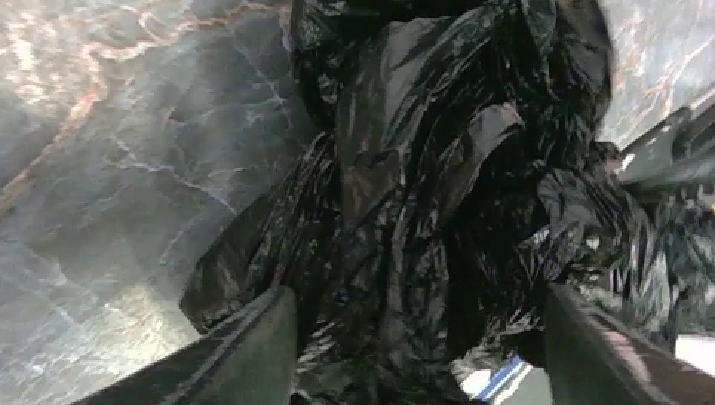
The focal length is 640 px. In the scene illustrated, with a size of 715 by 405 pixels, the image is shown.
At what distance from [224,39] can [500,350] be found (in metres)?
0.10

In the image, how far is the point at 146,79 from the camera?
0.14m

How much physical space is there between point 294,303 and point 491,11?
0.247 feet

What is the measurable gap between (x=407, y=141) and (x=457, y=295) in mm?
35

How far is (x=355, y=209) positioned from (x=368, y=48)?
1.50 inches

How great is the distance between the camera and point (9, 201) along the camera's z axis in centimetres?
13.1

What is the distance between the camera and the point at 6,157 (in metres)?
0.13

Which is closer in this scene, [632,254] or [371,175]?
[371,175]

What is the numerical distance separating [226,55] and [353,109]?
38 millimetres

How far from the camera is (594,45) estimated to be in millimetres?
153

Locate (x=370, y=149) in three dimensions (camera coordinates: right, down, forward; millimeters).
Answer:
(3, -11, 129)

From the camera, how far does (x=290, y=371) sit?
11.0 centimetres

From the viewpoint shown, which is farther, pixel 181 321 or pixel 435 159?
pixel 181 321

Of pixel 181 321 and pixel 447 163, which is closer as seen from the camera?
pixel 447 163

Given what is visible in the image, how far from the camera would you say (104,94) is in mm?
138

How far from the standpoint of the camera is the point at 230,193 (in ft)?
0.54

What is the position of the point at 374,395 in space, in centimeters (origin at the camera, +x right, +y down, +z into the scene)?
(0.4, 4.2, 13.8)

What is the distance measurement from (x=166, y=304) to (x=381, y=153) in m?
0.07

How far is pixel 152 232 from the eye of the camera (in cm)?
15.3

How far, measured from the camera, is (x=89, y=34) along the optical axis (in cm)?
13.4

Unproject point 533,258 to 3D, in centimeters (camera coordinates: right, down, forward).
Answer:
(3.8, 1.2, 13.5)
